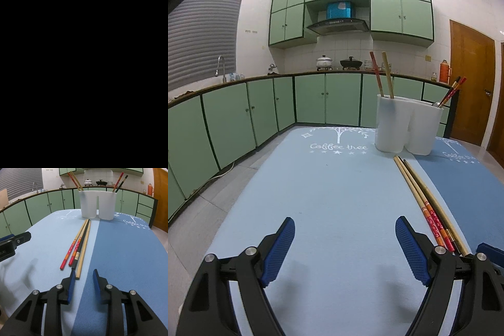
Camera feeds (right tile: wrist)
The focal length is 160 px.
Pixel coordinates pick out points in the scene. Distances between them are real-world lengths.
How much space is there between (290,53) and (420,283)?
3.085 metres

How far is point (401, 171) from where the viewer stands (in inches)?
10.79

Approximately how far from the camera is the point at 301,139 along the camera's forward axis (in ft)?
1.315

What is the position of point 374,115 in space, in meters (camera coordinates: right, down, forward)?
(0.464, -0.652, 1.839)

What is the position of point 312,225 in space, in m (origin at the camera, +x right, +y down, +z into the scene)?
(-0.029, 0.067, 0.178)

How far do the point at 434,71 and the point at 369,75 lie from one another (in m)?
1.078

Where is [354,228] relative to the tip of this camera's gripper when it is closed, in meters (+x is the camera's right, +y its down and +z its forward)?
(0.014, 0.029, 0.045)

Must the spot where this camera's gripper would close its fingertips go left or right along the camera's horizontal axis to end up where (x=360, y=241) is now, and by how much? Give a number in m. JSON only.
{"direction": "right", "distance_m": 0.019}

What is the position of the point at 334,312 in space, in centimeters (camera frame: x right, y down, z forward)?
(-0.4, 12.1, 9.2)

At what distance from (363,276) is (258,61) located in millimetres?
2616

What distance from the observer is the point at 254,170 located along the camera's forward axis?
48.36 inches

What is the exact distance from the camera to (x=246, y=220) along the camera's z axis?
0.179 meters

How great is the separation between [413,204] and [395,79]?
178.7cm

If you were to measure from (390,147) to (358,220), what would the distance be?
0.210 m

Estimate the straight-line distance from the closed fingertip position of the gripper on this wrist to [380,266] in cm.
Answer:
6.6

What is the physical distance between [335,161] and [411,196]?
155 mm

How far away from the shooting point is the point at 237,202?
20.6 cm

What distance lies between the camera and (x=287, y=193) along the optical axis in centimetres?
22.8

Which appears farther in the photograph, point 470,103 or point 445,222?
point 470,103

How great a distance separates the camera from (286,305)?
0.094 metres

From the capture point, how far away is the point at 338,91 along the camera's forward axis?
1.815m

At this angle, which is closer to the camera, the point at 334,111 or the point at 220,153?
the point at 220,153

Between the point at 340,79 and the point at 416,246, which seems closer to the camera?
the point at 416,246

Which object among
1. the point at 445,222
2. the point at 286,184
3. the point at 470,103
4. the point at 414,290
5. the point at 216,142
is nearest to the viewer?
the point at 414,290

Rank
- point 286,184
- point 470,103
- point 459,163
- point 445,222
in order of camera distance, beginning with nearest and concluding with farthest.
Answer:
point 445,222, point 286,184, point 459,163, point 470,103

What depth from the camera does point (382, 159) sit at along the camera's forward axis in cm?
31.2

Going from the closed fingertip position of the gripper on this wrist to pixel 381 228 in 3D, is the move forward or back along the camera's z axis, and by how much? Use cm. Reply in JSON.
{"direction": "forward", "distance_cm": 4.2}
